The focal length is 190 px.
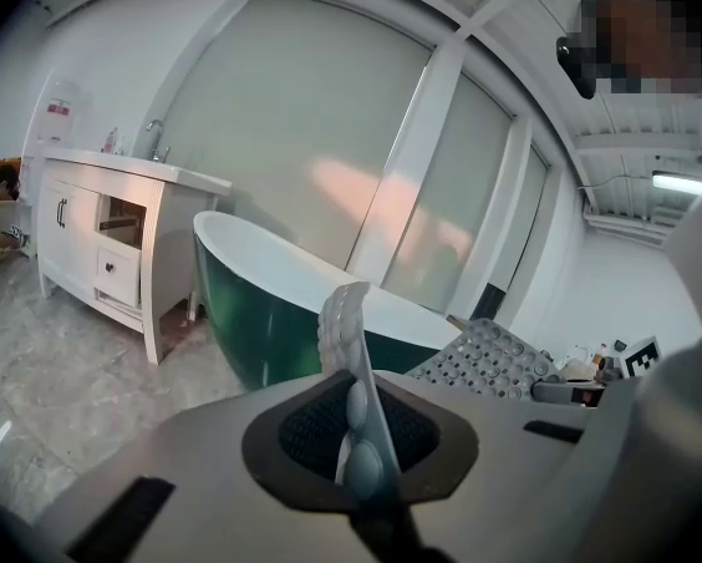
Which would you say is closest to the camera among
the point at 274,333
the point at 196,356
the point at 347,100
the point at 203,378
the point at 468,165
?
the point at 274,333

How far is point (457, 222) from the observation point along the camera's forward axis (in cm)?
135.3

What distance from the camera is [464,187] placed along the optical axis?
1271 mm

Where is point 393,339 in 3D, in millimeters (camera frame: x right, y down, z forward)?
(108, 147, 460)

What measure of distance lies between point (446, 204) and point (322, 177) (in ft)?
3.08

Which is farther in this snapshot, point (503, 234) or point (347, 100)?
point (503, 234)

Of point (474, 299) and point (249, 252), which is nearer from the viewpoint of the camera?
point (249, 252)

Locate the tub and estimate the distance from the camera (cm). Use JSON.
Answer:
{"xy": [263, 292], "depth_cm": 33.8}

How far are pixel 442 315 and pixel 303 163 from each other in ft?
5.26

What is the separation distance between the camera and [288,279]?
2.954 ft

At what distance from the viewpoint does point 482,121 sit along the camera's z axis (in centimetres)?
110.7

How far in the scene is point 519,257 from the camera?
166.5cm

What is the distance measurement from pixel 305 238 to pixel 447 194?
110.4 cm

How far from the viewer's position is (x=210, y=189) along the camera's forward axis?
653 millimetres

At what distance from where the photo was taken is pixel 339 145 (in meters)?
1.00

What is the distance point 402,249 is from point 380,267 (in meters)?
0.30

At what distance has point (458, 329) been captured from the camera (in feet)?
3.20

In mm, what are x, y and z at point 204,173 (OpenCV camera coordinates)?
(-882, -644, 861)
